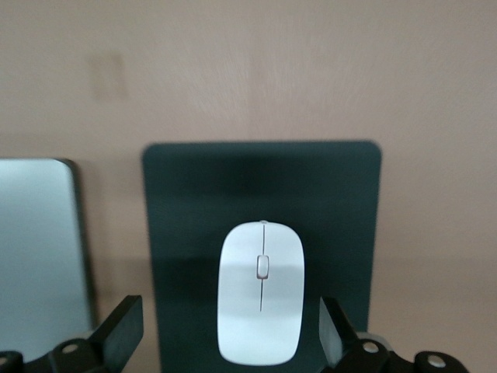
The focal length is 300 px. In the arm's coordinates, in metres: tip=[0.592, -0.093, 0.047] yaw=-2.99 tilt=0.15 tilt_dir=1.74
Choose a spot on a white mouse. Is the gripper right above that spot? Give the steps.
White mouse: at (262, 291)
Where the gripper would land: (235, 263)
Gap right in the image ≈ 0.018 m
Gap up in the image ≈ -0.021 m
Image right, in the arm's axes = (cos(yaw), sin(yaw)) = (cos(-2.99), sin(-2.99)) = (-0.989, -0.151)
Image up, in the arm's axes = (-sin(yaw), cos(yaw)) = (0.151, -0.989)
Move = gap right × image right + gap up × image up = 0.018 × (-0.989, -0.151) + (-0.021) × (0.151, -0.989) = (-0.021, 0.018) m
New position = tip + move = (0.592, -0.093) + (-0.021, 0.018) = (0.571, -0.075) m
Distance to move = √((-0.021)² + 0.018²) = 0.028 m
Lined up (within 0.02 m)? 0.028 ≥ 0.02, so no
